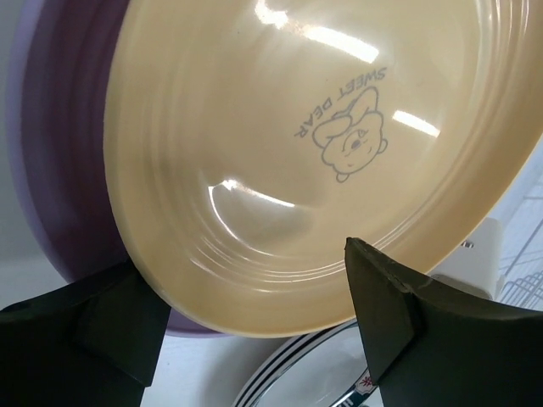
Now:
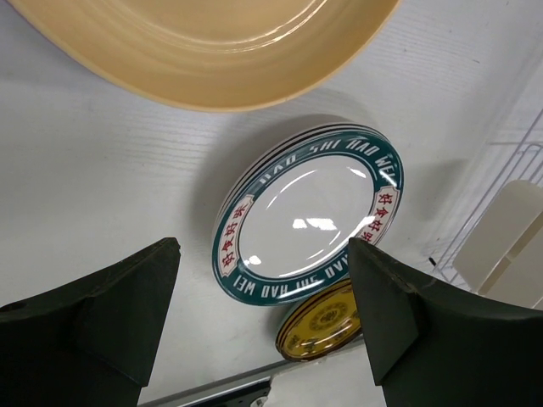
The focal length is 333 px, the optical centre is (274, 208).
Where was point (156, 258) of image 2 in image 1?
on the gripper
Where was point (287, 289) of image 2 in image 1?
out of view
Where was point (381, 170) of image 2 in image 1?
hidden
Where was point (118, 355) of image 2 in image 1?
on the gripper
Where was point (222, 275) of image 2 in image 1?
out of view
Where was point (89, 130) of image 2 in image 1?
hidden
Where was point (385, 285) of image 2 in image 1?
on the gripper
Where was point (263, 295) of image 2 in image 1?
out of view
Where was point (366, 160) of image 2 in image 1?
hidden
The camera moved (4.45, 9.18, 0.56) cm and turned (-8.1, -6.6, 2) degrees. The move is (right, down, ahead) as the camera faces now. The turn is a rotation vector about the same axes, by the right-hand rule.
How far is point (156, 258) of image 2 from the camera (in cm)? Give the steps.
Match in image 1: it moves with the camera, so can't triangulate
Depth by eye ~ 12.3 cm
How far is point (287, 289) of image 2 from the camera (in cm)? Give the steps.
Match in image 1: out of view, so can't triangulate
Depth by eye ~ 32.1 cm
